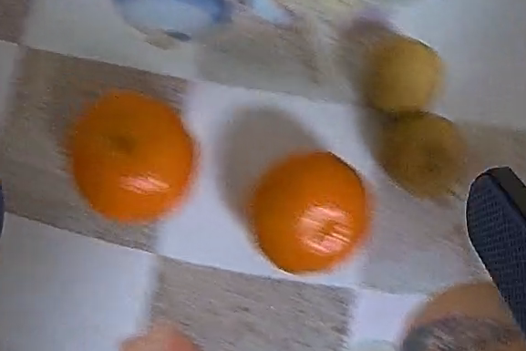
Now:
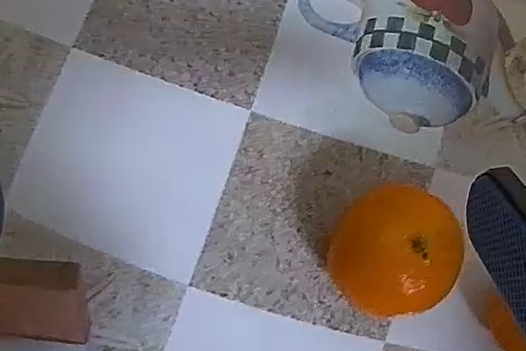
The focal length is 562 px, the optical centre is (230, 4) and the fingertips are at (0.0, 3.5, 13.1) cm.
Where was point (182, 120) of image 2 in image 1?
out of view
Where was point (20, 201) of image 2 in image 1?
out of view
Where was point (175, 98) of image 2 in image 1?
out of view
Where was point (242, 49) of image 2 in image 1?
out of view
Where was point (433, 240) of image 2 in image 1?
[144, 138]
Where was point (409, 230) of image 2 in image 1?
[117, 129]
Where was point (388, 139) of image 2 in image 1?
[146, 56]
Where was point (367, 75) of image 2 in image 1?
[125, 0]
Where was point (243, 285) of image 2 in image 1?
[24, 201]
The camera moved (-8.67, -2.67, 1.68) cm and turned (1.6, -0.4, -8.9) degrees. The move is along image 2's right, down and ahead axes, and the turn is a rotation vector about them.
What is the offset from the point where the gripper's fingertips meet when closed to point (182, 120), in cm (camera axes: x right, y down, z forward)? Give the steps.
In image 1: out of view, so can't triangulate
Estimated depth: about 18.5 cm
Right of the camera = (x - centre x) * depth / focal length = (182 - 230) * 18.5 / 562 = -1.6 cm
Down from the camera = (y - centre y) * depth / focal length = (120 - 4) * 18.5 / 562 = 3.8 cm
Offset = (right, down, depth) - fingertips = (-1.6, 3.8, 18.5) - (0.0, 3.5, 13.1) = (-1.6, 0.3, 5.4) cm
If I closed now, would that point be between the fingertips? no
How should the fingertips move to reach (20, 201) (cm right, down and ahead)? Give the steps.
In image 1: out of view, so can't triangulate
Estimated depth: about 17.1 cm
Right of the camera: about -7.1 cm
Down from the camera: about 6.6 cm
Offset = (right, down, depth) - fingertips = (-7.1, 6.6, 17.1) - (0.0, 3.5, 13.1) = (-7.1, 3.1, 4.0) cm
If I closed now, would that point be between the fingertips? no
